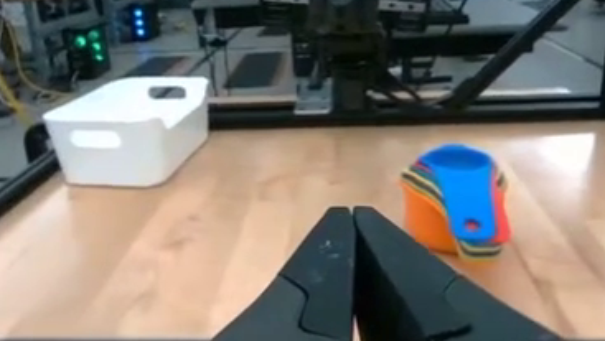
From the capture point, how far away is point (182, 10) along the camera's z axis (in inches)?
196.02

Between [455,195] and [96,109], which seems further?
[96,109]

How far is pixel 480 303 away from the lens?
0.224 ft

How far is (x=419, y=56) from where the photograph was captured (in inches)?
43.74

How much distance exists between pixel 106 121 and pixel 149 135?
47mm

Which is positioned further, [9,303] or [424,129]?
[424,129]

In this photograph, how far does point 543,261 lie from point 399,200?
15.3 centimetres

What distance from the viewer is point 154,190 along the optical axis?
596mm

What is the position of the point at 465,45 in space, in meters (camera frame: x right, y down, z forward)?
(0.336, -0.258, 1.089)

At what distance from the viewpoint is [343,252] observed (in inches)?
3.37

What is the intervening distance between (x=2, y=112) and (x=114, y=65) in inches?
38.67

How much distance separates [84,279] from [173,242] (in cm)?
8.1

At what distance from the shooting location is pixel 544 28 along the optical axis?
2.250 feet

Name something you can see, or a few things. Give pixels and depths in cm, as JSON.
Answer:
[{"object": "blue cup", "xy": [454, 186], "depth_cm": 40.4}]

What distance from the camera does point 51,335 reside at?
0.378 metres

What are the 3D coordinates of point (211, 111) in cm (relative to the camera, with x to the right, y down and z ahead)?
(-13.8, -9.1, 81.5)

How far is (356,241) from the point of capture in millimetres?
91

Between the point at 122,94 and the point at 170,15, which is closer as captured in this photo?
the point at 122,94
